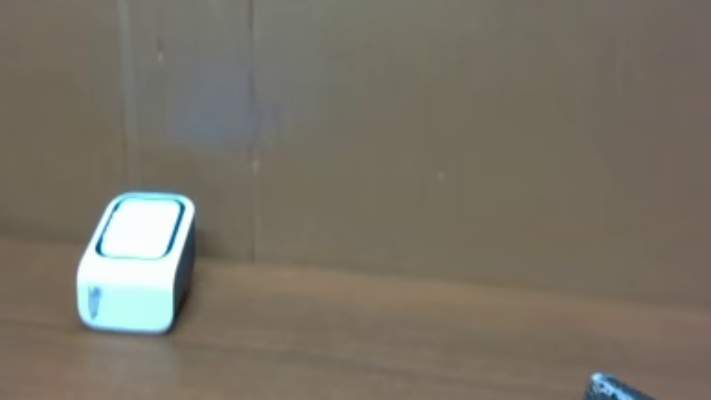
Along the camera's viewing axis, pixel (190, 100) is 618 mm out.
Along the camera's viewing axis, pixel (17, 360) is 472 mm out.
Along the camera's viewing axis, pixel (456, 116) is 595 mm out.
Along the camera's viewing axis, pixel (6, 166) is 672 mm out.
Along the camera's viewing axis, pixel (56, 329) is 517 mm out.
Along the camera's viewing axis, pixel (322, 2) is 568 mm out.
